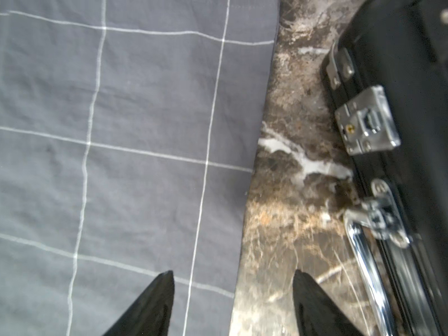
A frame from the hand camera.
### What is the two-direction offset between the gripper axis and the black case at x=445, y=145?
[1] 84 millimeters right, 63 millimeters up [2] 84 millimeters left, 63 millimeters down [3] 84 millimeters left, 63 millimeters up [4] 84 millimeters right, 63 millimeters down
1

### How far ahead of the fingertips, in the direction they point, is the black case at x=445, y=145 (millimeters)?
9 millimeters

